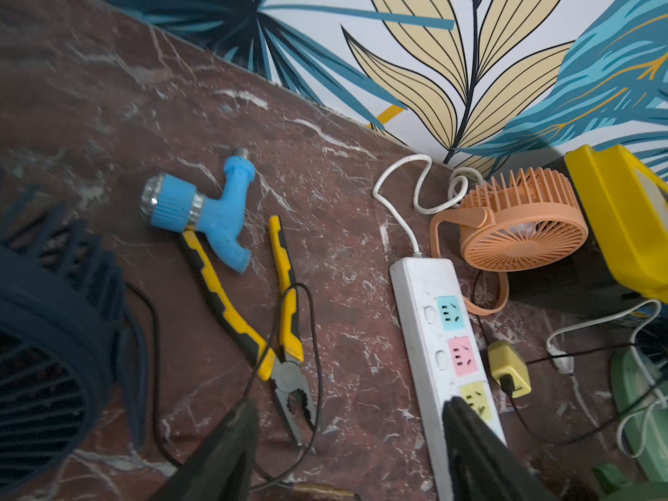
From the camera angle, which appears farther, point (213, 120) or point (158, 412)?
point (213, 120)

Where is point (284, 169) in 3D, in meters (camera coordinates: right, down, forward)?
(-0.053, -0.083, 0.312)

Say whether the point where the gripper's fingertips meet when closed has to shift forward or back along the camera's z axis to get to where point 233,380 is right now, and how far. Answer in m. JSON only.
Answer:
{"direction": "forward", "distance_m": 0.121}

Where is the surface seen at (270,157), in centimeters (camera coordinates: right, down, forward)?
(-6.8, -9.5, 31.0)

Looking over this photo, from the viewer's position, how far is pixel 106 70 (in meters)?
0.26

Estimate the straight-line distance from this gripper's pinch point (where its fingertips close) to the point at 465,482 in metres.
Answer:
0.04

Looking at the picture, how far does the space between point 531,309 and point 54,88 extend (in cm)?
60.4

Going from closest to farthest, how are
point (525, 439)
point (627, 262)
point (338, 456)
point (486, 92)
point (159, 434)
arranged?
point (159, 434)
point (338, 456)
point (627, 262)
point (525, 439)
point (486, 92)

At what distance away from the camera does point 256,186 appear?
288mm

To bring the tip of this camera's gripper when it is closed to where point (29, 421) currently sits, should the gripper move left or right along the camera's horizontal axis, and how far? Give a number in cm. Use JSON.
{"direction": "left", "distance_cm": 12.2}

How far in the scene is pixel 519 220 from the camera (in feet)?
0.90

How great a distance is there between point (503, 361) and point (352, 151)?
303mm

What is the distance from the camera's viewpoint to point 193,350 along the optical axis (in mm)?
212

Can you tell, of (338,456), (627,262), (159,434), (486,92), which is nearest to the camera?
(159,434)

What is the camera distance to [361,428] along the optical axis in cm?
24.4

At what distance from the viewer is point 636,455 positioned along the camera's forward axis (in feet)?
1.29

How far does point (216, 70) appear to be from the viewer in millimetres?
321

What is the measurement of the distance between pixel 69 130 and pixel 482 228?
1.253 ft

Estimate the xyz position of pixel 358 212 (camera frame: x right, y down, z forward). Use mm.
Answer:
(31, -43, 338)

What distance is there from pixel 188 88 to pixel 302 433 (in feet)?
1.06

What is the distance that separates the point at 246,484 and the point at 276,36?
392mm

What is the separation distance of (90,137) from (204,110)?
99 mm

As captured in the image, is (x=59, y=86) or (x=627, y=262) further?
(x=627, y=262)

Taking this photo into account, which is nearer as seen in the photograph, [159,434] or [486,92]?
[159,434]

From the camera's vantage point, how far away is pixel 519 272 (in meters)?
0.39

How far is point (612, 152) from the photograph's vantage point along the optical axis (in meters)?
0.32

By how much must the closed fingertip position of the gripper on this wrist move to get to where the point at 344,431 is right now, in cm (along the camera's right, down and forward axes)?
(0.4, 9.3, 14.2)
